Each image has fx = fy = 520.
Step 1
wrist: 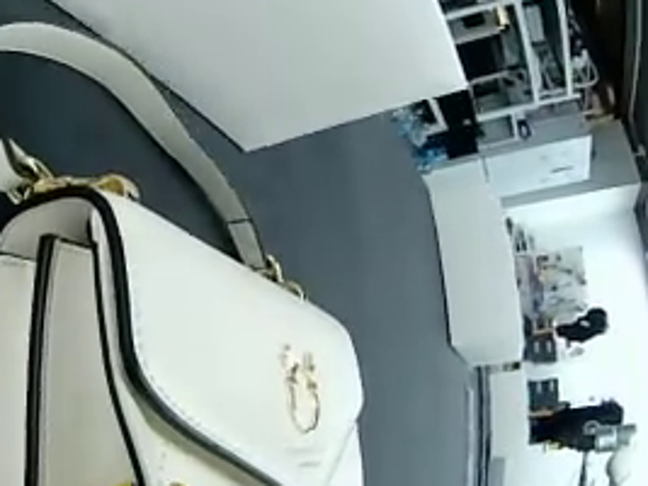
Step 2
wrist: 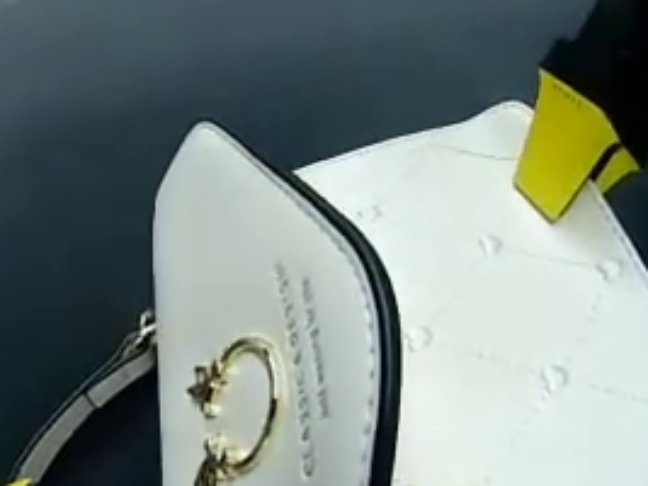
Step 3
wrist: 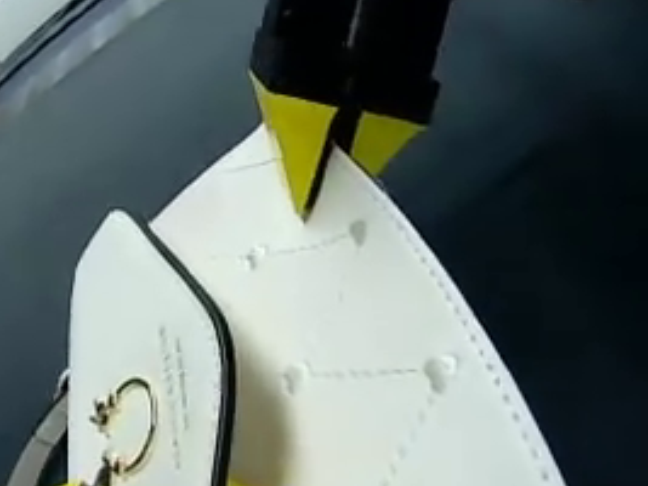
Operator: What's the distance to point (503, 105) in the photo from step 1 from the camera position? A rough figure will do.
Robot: around 396 cm
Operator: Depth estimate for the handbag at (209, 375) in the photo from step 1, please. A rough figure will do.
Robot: around 12 cm
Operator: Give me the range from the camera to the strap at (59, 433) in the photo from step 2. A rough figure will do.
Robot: around 16 cm
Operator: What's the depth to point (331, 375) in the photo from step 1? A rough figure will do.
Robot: around 20 cm
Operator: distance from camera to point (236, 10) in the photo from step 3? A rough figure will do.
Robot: around 47 cm
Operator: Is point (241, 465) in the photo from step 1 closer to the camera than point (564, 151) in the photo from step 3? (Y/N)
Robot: Y
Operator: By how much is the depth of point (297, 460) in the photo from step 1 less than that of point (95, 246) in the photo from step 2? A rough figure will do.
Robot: 8 cm
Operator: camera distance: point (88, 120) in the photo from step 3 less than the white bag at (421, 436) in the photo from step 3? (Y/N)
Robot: N
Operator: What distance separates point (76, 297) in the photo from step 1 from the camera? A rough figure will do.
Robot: around 12 cm
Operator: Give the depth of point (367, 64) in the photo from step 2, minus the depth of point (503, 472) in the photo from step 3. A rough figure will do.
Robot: 24 cm
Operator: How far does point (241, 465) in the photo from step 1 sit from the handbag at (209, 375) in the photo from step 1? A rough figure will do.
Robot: around 3 cm
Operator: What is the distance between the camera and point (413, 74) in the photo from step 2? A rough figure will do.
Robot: around 32 cm
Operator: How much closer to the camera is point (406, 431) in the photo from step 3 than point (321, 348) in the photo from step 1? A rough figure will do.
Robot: 9 cm
